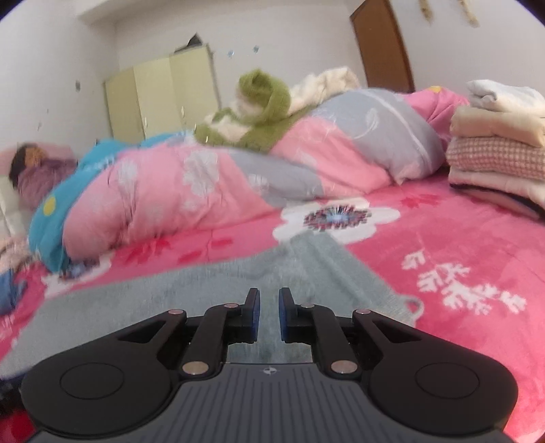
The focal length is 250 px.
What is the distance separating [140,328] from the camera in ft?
0.238

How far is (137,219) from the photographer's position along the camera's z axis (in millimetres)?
532

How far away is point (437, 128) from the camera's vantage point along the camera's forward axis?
55.0cm

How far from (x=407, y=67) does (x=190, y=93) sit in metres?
1.897

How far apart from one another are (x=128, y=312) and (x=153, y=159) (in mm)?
412

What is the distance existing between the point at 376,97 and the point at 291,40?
2.359 meters

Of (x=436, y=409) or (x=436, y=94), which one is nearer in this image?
(x=436, y=409)

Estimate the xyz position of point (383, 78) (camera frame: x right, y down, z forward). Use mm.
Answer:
(1107, -1517, 1973)

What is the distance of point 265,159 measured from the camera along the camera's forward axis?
54.1cm

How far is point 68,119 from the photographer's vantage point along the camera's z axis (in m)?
1.288

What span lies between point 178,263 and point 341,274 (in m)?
0.326

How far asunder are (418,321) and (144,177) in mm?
569

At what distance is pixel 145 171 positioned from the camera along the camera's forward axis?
525 mm

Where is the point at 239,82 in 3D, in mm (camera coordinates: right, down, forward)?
(-65, -324, 476)

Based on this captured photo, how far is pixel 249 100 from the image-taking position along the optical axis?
1.618 feet

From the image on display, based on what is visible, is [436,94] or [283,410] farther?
[436,94]

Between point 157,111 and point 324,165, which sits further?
point 157,111

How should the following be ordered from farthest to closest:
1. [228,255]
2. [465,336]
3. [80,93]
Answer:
[80,93] → [228,255] → [465,336]

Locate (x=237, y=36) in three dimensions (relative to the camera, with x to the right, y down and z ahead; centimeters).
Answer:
(-34.8, -208.7, 208.2)

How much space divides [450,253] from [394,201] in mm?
263

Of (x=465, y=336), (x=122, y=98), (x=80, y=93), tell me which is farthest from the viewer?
(x=122, y=98)

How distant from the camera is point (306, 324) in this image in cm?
9.0

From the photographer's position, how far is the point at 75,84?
1.318 meters
